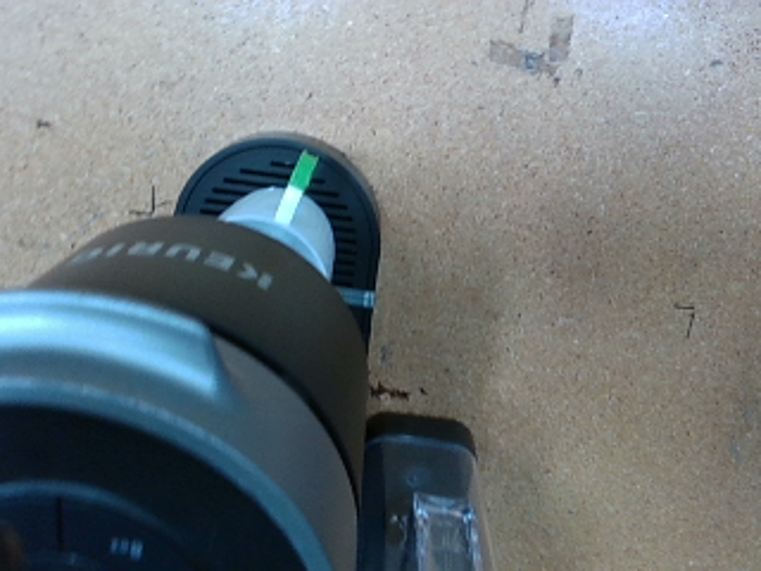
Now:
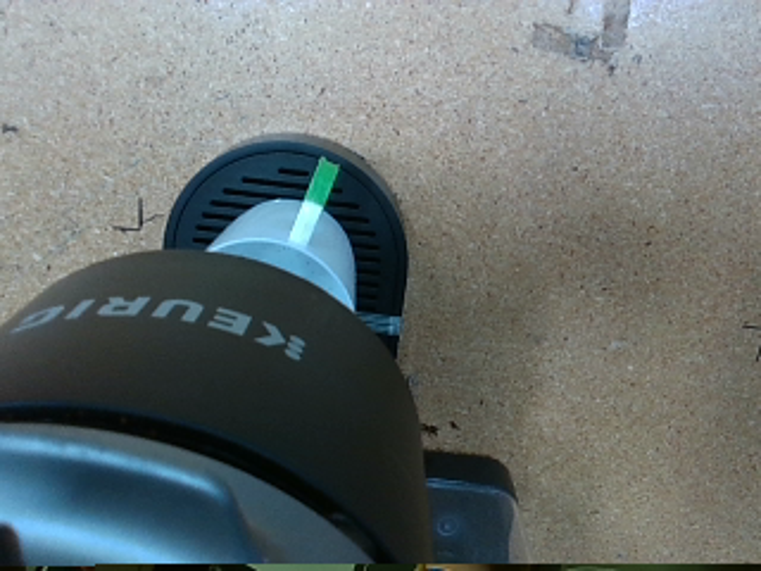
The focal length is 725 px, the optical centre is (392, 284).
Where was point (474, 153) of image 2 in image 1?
[439, 151]
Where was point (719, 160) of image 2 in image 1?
[650, 160]
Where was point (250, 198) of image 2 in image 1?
[246, 187]
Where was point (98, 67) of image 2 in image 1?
[120, 73]
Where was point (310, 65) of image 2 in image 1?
[300, 73]
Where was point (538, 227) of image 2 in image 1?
[494, 216]
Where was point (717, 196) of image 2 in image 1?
[648, 191]
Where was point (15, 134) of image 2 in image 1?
[47, 129]
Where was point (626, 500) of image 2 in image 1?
[575, 461]
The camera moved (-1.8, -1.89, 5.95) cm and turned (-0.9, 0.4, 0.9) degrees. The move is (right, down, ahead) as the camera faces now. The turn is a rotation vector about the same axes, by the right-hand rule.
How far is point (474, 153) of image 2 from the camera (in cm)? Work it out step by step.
In image 1: (439, 151)
Lens distortion: small
Corrected for the turn = (439, 151) rotated by (0.9, -0.4, -0.9) degrees = (432, 139)
Shift in x = 432 − 474 = -42 px
Pixels from centre = 432 − 392 = 40 px
Depth = (focal length × move right − pixels from centre × move ahead) / shift = (725 × (-1.8) − 40 × 5.95) / (-42) = (-1305 − 238) / (-42) = -1543 / (-42) = 36.7 cm
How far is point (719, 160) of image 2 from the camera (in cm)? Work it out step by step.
In image 1: (650, 160)
Lens distortion: small
Corrected for the turn = (650, 160) rotated by (0.9, -0.4, -0.9) degrees = (643, 145)
Shift in x = 643 − 719 = -76 px
Pixels from centre = 643 − 392 = 251 px
Depth = (focal length × move right − pixels from centre × move ahead) / shift = (725 × (-1.8) − 251 × 5.95) / (-76) = (-1305 − 1493.45) / (-76) = -2798.45 / (-76) = 36.8 cm
